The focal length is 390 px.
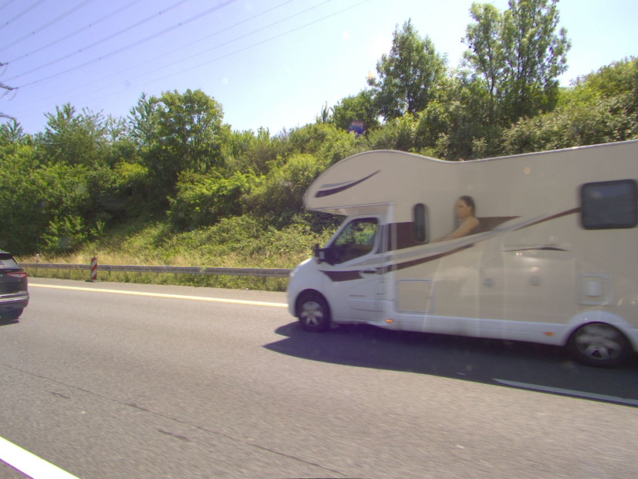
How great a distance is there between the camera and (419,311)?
5987mm

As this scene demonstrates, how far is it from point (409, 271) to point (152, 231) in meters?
23.2

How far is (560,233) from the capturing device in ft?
16.7

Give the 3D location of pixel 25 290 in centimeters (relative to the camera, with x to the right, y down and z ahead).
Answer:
(-620, 103, 832)

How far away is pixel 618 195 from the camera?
4775 mm

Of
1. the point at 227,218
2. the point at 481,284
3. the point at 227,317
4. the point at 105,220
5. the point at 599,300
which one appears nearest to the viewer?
the point at 599,300

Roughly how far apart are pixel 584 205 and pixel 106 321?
8775mm

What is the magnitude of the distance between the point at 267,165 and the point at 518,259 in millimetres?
24716

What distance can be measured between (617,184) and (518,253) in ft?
4.47

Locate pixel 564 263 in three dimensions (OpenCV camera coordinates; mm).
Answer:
(3193, 299, 5063)

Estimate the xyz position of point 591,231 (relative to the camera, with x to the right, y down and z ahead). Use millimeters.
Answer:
(3449, -97, 4916)

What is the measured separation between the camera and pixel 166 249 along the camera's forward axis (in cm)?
2345

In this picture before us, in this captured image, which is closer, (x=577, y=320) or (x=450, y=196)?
(x=577, y=320)

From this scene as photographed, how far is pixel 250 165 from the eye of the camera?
29587mm

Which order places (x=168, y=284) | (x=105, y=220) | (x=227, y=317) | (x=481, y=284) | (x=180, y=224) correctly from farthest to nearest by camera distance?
(x=105, y=220), (x=180, y=224), (x=168, y=284), (x=227, y=317), (x=481, y=284)

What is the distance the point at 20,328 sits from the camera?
7.56 m

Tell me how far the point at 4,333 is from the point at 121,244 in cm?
2154

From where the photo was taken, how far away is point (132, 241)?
25.2 m

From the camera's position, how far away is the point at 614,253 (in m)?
4.79

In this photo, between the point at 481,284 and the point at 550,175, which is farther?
the point at 481,284

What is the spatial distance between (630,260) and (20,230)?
3778 centimetres

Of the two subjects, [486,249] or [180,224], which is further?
[180,224]

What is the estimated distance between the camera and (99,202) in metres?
32.2
